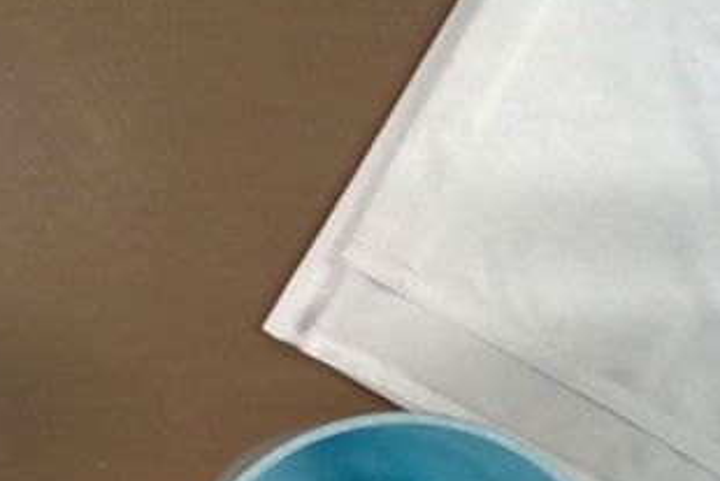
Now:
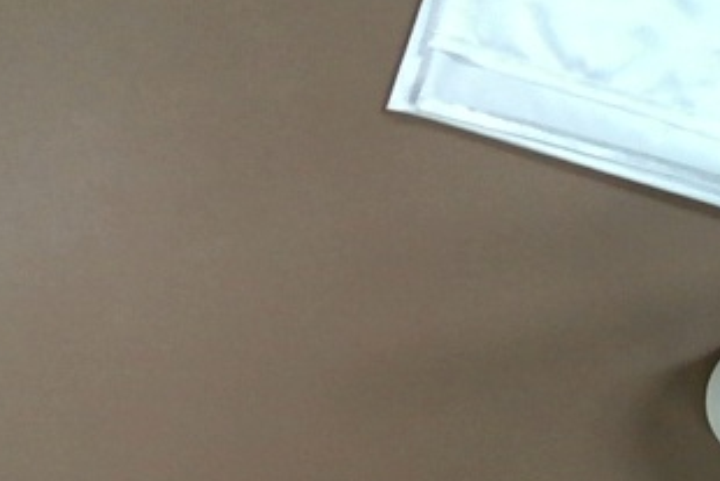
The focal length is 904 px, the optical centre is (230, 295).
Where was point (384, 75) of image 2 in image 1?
[272, 272]
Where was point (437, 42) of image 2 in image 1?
[357, 256]
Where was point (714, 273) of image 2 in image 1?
out of view
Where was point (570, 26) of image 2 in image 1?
[561, 273]
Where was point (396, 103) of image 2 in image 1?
[277, 325]
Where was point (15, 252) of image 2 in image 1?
out of view
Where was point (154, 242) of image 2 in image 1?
out of view
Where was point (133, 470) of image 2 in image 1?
out of view
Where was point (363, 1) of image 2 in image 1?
[262, 159]
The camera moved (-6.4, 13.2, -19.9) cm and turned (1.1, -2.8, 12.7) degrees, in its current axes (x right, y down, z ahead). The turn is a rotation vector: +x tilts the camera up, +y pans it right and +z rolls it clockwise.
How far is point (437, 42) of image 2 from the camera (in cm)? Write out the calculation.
Same point in image 1: (357, 256)
Lens distortion: small
Without the rotation = (357, 256) rotated by (-1.1, 2.8, -12.7) degrees = (392, 241)
Disparity in y = 241 - 42 = 199 px
Pixels from centre = 241 - 295 = -54 px
Depth = (focal length * move down - pixels from centre * move ahead) / disparity = (904 * 13.2 - (-54) * (-19.9)) / 199 = (11932.8 - 1074.6) / 199 = 10858.2 / 199 = 54.6 cm
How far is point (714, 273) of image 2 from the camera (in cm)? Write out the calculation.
Same point in image 1: out of view, so can't triangulate
Estimated depth ~ 56.3 cm
